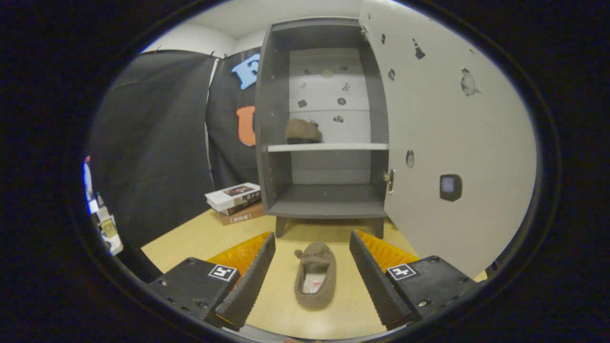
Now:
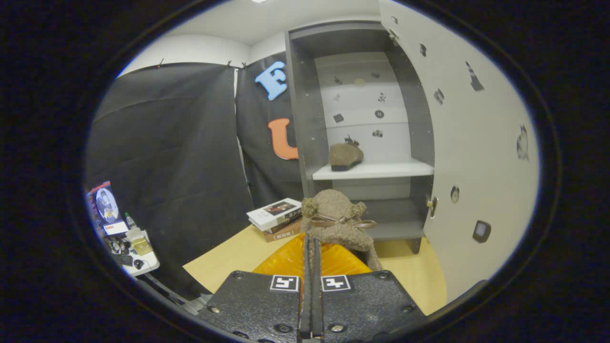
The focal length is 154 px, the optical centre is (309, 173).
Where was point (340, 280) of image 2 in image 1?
on the gripper
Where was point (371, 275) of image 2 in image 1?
on the gripper
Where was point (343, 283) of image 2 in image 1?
on the gripper
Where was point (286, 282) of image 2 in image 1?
on the gripper
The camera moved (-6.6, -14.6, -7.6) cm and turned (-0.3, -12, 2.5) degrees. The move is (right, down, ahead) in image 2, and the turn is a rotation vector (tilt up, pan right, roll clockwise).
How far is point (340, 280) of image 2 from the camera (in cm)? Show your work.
Same point in image 1: it moves with the camera, so can't triangulate
Depth ≈ 6.2 cm
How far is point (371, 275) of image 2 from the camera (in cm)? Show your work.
Same point in image 1: it moves with the camera, so can't triangulate
Depth ≈ 6.1 cm
